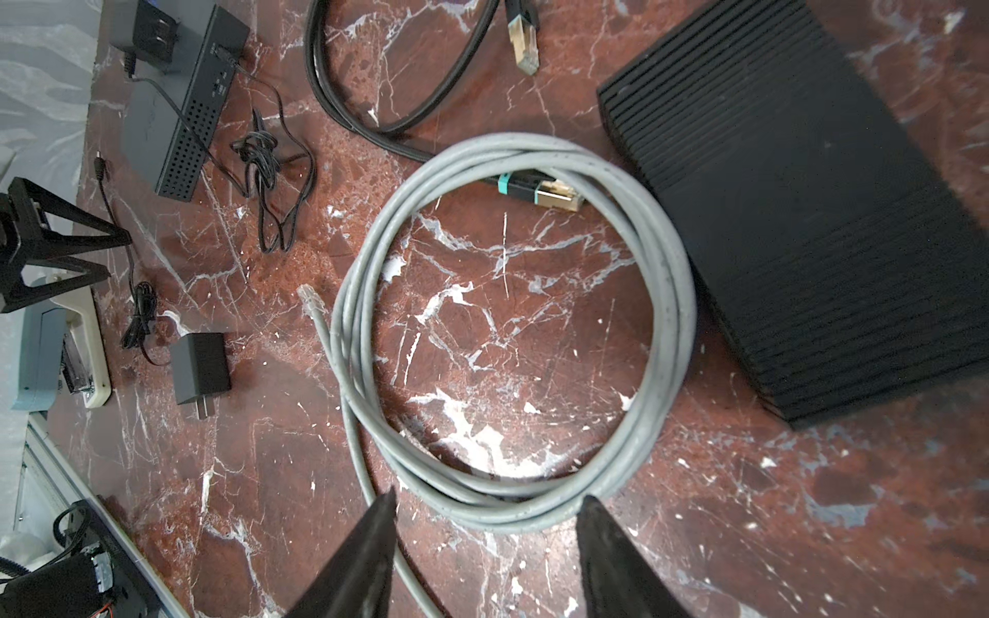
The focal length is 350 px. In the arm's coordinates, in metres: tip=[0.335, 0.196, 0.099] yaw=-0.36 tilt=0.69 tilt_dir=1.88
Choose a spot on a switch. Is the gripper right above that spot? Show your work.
Switch: at (776, 224)
Spot straight below the gripper: (560, 429)
Error right in the image ≈ 0.082 m
Error up in the image ≈ 0.078 m
Image right, in the arm's axes = (cos(yaw), sin(yaw)) = (cos(-0.36), sin(-0.36)) = (0.936, -0.352)
Image up, in the arm's axes = (-sin(yaw), cos(yaw)) = (0.352, 0.936)
Move = error right * image right + error up * image up = 0.082 * (0.936, -0.352) + 0.078 * (0.352, 0.936) = (0.104, 0.044) m
Target = tip + move = (0.335, 0.196) + (0.104, 0.044) = (0.439, 0.240) m
Length of the move = sqrt(0.104^2 + 0.044^2) = 0.113 m
Lined up (within 0.02 m)? 0.113 >= 0.02, so no
